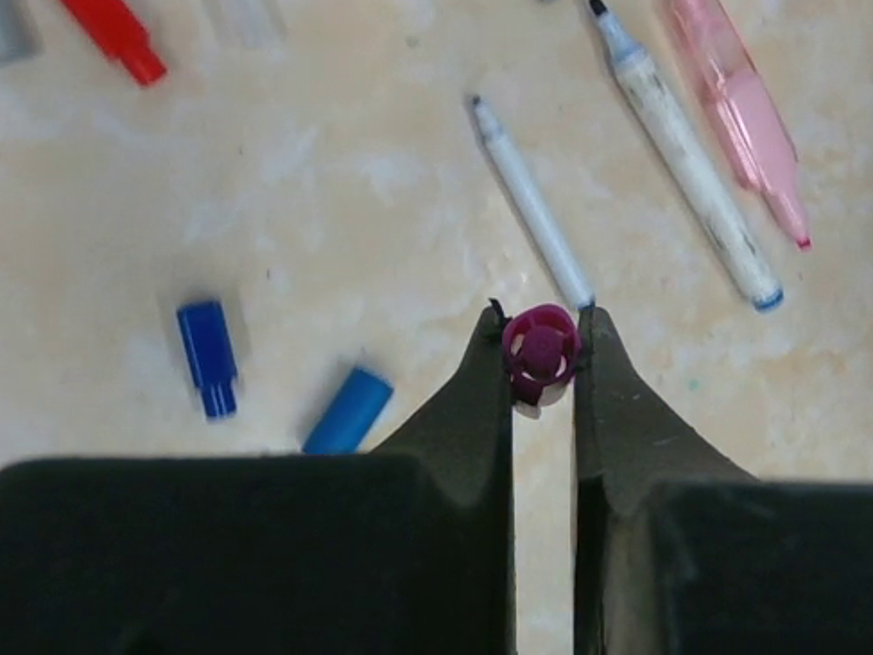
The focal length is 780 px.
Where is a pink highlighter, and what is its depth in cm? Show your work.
Position in the image: (726, 79)
Opposite edges: (714, 130), (774, 102)
Size in the image = sqrt((774 - 714)^2 + (130 - 102)^2) = 66 px
Real size: about 2.7 cm
Depth = focal length * real size / size in the image = 780 * 2.7 / 66 = 31.9 cm
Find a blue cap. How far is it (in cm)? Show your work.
Position in the image: (205, 327)
Opposite edges: (197, 304), (224, 416)
Size in the image = sqrt((224 - 197)^2 + (416 - 304)^2) = 115 px
Real size: about 3.4 cm
Depth = focal length * real size / size in the image = 780 * 3.4 / 115 = 23.1 cm
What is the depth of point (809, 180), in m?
0.328
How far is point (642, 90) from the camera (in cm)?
27.6
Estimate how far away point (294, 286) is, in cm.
23.9
